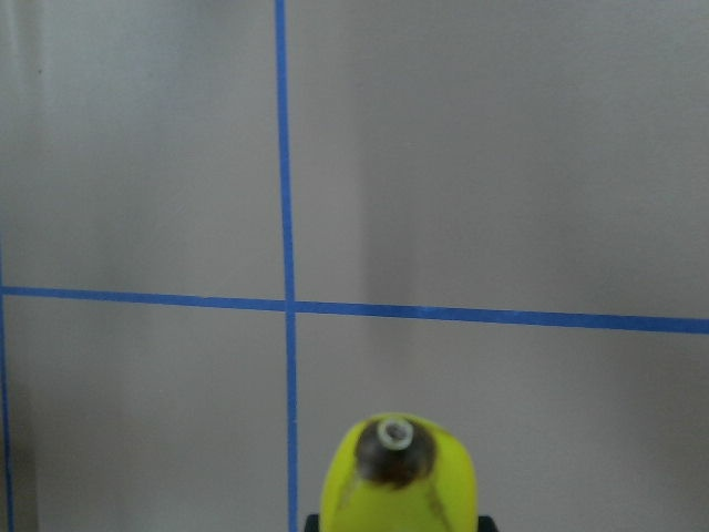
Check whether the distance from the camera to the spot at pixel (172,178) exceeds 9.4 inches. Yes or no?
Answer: yes
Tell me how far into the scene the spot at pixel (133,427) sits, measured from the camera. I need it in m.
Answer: 0.539 meters
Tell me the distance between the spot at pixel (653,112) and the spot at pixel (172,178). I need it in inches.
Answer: 16.2 inches
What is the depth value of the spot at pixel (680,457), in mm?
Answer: 346 millimeters
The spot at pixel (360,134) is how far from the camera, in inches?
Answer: 16.7 inches
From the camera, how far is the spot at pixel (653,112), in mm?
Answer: 343 millimeters
